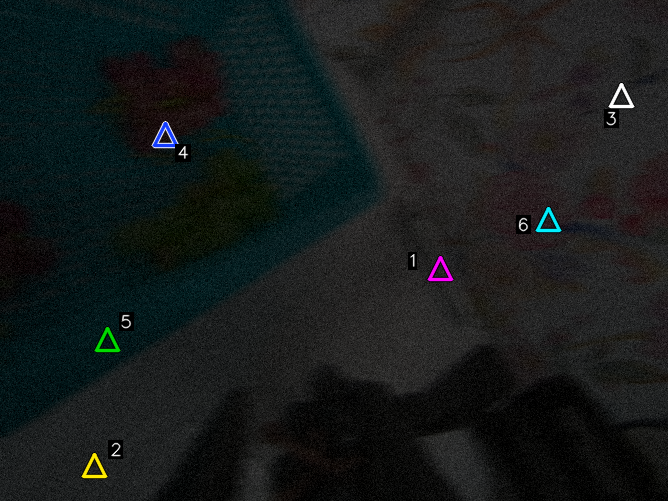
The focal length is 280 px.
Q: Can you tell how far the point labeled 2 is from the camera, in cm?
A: 13.4 cm
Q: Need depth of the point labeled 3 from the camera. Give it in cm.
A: 48.4 cm
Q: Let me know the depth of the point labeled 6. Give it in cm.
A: 57.0 cm
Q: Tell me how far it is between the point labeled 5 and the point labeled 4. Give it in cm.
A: 16.8 cm
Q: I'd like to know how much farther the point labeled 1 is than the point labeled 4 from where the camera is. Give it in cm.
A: 30.1 cm
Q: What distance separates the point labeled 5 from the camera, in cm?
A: 7.6 cm
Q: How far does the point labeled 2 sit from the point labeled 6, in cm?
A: 70.0 cm
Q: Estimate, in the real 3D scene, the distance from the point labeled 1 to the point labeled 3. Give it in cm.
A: 37.7 cm
